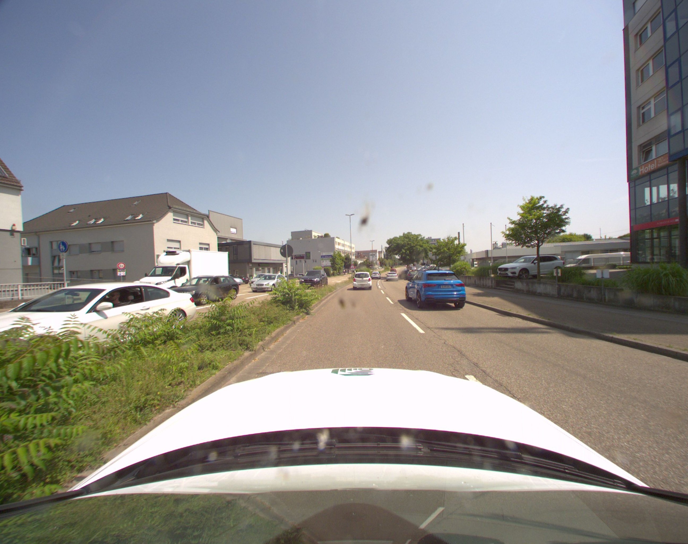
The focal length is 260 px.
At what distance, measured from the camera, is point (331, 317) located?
28.6 feet

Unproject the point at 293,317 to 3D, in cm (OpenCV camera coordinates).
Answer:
(-173, 145, 801)

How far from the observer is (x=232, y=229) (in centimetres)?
5427

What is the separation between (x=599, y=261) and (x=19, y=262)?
5670 cm

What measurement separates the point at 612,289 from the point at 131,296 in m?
14.9

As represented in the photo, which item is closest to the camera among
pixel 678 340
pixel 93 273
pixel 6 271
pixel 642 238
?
pixel 678 340

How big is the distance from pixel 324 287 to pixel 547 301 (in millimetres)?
13039

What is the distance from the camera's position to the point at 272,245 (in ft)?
169

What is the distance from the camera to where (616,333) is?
5453mm

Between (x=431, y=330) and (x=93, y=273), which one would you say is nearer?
(x=431, y=330)

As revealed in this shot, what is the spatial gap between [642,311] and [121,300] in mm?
13774

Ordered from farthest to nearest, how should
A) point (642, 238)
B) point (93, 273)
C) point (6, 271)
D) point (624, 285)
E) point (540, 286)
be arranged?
point (93, 273) → point (642, 238) → point (6, 271) → point (540, 286) → point (624, 285)

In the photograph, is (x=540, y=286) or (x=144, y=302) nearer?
(x=144, y=302)

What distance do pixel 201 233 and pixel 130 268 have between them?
9034 millimetres

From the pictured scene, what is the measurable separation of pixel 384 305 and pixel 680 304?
8.97 meters

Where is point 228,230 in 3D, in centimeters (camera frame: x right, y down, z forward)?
(-2464, -797, 5276)

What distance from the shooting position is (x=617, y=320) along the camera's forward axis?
21.5 ft

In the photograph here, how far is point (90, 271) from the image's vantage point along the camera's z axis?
102 ft

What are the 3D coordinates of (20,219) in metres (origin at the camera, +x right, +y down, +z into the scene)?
(-24.22, -3.70, 19.00)

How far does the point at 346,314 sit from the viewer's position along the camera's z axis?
922cm

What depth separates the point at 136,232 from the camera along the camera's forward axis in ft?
96.1

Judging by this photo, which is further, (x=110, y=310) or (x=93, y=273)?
(x=93, y=273)

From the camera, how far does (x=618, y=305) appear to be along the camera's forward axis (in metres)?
8.78
